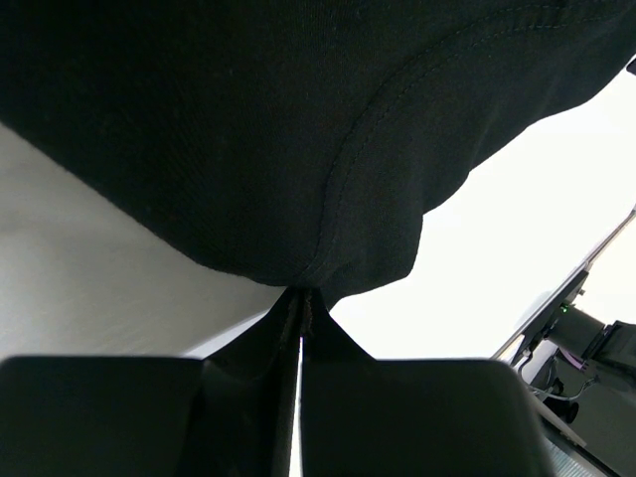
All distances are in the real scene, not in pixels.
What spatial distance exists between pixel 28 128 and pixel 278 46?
5.4 centimetres

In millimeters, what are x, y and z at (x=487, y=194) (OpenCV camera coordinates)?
(97, -27, 223)

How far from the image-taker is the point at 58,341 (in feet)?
0.313

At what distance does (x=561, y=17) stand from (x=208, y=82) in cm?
14.4

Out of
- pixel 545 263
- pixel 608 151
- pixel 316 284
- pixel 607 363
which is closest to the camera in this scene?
pixel 316 284

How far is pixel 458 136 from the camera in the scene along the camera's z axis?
6.04 inches

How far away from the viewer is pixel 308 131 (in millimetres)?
110

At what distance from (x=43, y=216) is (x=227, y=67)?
5.0 cm

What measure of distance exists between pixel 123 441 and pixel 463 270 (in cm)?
25.0

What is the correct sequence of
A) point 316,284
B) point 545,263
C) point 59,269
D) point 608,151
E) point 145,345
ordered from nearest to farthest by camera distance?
point 59,269, point 145,345, point 316,284, point 608,151, point 545,263

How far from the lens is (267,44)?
0.287 ft

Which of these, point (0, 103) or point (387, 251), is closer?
point (0, 103)

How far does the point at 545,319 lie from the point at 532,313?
0.229 feet

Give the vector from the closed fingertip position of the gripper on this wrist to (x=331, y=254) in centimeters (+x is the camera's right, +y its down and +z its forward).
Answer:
(1.1, -1.2, -1.3)

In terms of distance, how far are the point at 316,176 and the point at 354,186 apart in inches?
0.64

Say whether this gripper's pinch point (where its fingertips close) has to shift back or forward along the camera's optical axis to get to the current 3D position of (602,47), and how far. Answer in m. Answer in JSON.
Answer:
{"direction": "forward", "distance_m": 0.030}

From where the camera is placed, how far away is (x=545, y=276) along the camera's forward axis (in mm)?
446

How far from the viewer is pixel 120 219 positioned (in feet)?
0.299

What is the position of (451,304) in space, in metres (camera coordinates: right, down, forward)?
(0.091, 0.043, 0.267)

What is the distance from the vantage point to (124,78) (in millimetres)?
73

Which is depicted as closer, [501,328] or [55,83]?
[55,83]

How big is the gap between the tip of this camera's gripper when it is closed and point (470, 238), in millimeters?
135

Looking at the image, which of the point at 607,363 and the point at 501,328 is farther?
the point at 607,363

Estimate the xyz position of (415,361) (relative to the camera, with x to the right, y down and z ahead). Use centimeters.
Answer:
(0.9, 1.0, 3.4)

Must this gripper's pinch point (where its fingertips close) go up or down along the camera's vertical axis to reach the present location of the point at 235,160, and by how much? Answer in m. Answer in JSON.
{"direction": "up", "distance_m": 0.037}

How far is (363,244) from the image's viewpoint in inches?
5.82

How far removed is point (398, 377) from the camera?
3.3cm
